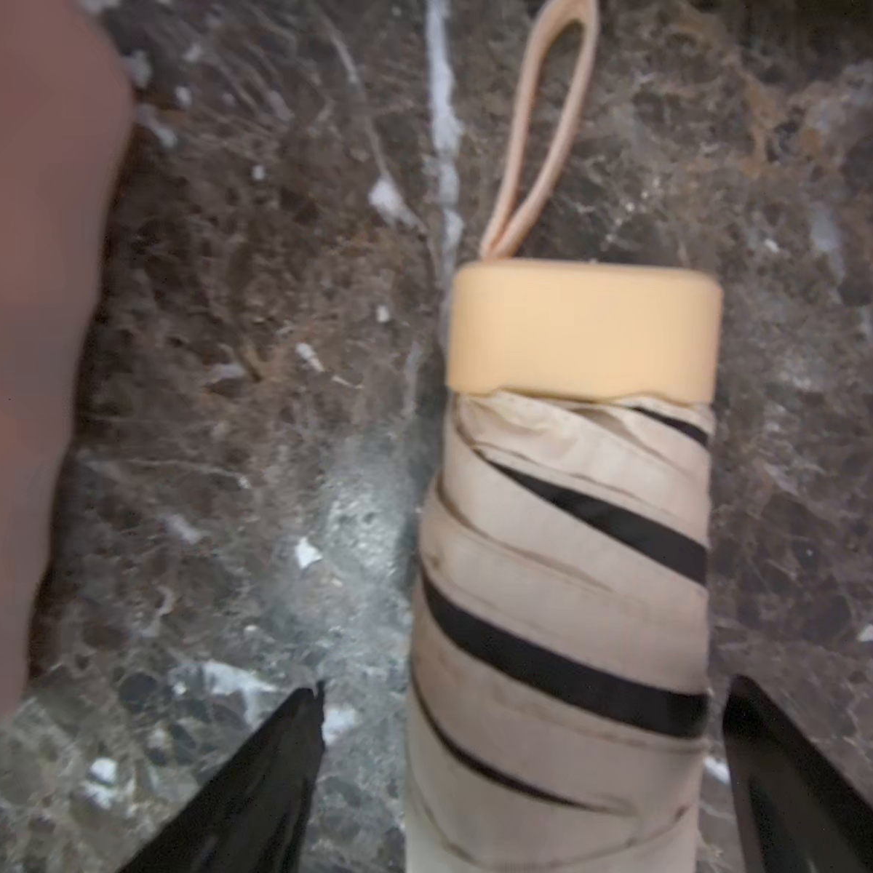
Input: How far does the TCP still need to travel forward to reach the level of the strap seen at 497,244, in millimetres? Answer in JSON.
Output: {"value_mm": 57}
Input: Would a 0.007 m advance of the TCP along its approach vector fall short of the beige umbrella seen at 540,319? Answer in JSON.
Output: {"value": true}
